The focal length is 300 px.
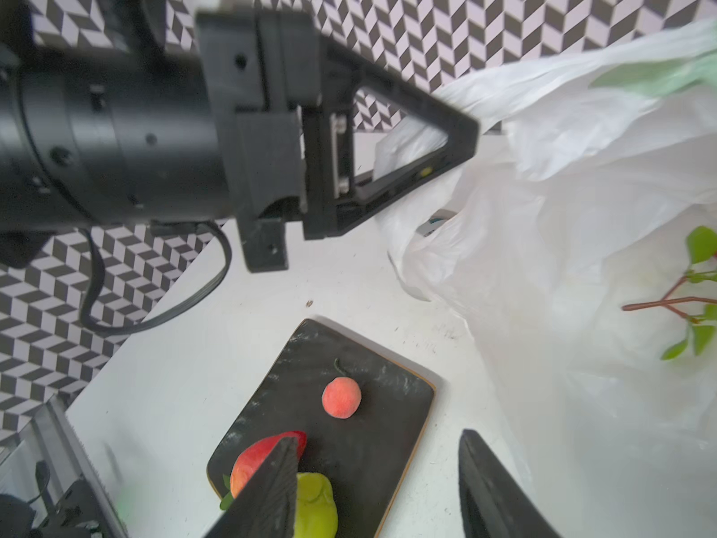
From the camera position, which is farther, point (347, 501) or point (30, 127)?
point (347, 501)

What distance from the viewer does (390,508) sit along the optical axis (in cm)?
26.2

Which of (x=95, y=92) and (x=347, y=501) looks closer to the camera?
(x=95, y=92)

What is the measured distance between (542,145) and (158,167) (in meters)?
0.151

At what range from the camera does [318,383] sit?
34.3cm

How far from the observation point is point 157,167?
0.093m

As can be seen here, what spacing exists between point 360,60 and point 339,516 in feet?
1.054

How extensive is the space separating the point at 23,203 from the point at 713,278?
0.467 m

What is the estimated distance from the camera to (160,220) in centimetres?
10.9

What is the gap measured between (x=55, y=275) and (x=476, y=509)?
2.191 feet

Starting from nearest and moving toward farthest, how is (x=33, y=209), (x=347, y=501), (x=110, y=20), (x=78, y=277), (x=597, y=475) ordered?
1. (x=110, y=20)
2. (x=33, y=209)
3. (x=597, y=475)
4. (x=347, y=501)
5. (x=78, y=277)

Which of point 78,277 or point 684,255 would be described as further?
point 78,277

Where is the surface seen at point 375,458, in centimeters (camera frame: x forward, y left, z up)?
(28.3, -1.6, -17.0)

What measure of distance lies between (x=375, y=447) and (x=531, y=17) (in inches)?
19.46

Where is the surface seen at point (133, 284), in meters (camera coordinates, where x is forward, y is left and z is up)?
(0.571, 0.431, -0.029)

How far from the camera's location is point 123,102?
8.8 cm

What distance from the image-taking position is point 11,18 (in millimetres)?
85

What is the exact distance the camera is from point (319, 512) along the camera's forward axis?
0.244 metres

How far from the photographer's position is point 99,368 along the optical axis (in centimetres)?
55.7

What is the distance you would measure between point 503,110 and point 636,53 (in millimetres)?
46

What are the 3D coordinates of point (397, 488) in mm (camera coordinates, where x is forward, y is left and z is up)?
(266, -35, -185)

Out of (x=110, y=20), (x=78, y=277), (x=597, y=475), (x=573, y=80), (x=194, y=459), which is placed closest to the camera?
(x=110, y=20)

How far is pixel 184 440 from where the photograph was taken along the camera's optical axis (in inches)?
14.53
